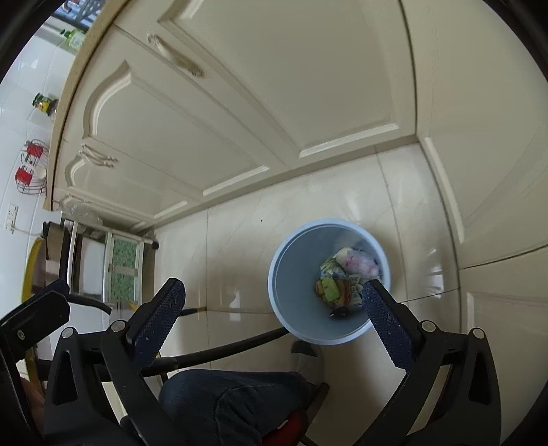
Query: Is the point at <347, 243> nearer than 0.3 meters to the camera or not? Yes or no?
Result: no
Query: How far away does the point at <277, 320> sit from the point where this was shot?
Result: 0.688 meters
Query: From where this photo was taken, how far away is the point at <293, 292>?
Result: 0.512 meters
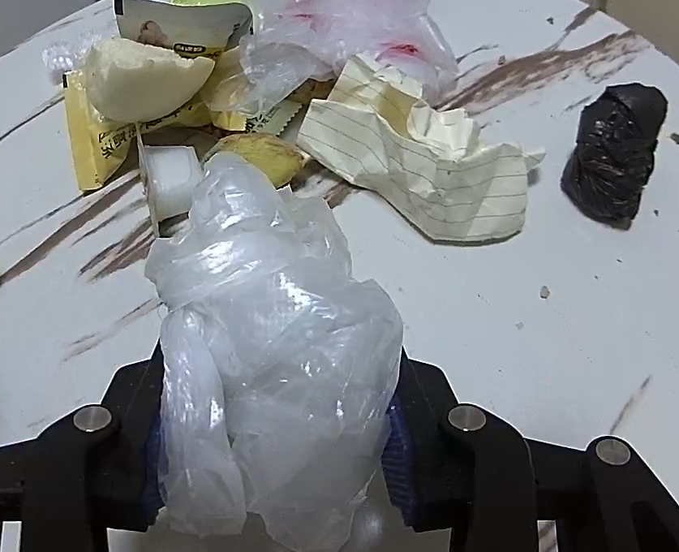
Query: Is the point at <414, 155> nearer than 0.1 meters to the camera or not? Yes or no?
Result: no
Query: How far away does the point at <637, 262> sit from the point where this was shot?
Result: 0.167 meters
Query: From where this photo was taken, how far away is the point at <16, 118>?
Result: 0.254 meters
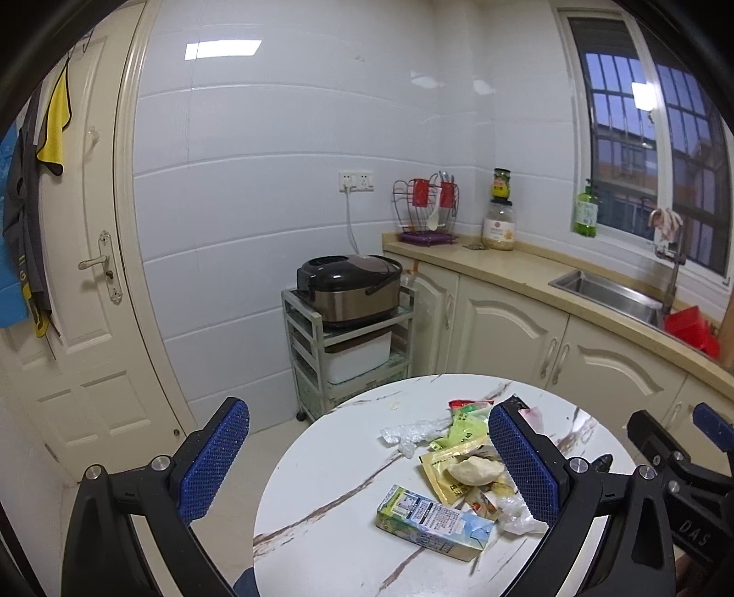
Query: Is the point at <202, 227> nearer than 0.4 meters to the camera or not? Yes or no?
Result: no
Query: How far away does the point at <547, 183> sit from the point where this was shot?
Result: 1.051 meters
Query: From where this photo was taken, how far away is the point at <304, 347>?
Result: 1.019 meters
